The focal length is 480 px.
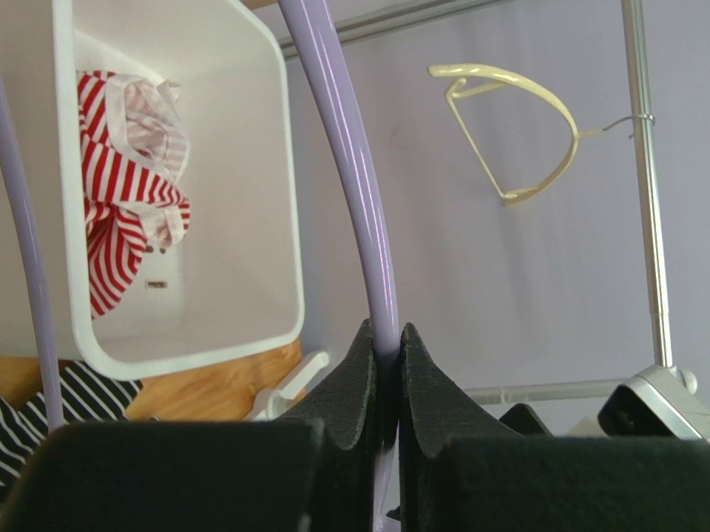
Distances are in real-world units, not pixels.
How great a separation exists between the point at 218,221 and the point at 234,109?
132 mm

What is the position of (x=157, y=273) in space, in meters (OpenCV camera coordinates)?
(-0.217, 0.008, 0.546)

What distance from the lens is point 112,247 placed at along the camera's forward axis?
1.312 ft

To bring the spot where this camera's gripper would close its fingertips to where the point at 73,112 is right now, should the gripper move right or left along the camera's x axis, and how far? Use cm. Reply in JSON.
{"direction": "left", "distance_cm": 18.3}

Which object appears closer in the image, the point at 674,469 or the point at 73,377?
the point at 674,469

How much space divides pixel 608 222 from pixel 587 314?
0.478 feet

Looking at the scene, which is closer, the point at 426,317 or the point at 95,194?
the point at 95,194

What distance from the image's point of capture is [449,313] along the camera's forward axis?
805 millimetres

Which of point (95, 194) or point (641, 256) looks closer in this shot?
point (95, 194)

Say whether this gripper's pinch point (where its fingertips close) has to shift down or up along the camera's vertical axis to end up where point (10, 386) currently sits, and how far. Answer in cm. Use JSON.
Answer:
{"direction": "down", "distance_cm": 8.0}

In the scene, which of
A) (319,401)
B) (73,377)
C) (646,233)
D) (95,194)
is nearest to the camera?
(319,401)

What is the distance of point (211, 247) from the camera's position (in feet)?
1.89

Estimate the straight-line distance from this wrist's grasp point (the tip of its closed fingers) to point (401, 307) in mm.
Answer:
693

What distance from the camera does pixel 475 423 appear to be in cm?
7.7

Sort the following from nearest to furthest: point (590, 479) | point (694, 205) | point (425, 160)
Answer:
point (590, 479), point (694, 205), point (425, 160)

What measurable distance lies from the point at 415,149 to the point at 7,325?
2.095 ft

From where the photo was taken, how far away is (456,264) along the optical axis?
0.80 metres

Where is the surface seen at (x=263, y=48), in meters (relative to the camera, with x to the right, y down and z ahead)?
(-0.102, -0.245, 0.548)

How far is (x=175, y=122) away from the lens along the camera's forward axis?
0.43 metres

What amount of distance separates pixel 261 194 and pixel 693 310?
631 mm

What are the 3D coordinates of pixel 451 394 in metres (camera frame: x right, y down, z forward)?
(0.018, 0.024, 0.088)

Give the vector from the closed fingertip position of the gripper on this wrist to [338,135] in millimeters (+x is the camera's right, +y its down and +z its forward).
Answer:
(-14, -47, -51)

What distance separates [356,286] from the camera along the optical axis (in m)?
0.87

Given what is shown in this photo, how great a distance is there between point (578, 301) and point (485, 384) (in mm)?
204

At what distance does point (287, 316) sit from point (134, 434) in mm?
503

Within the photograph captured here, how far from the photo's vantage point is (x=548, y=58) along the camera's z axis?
740 mm

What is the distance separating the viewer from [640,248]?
0.69 m
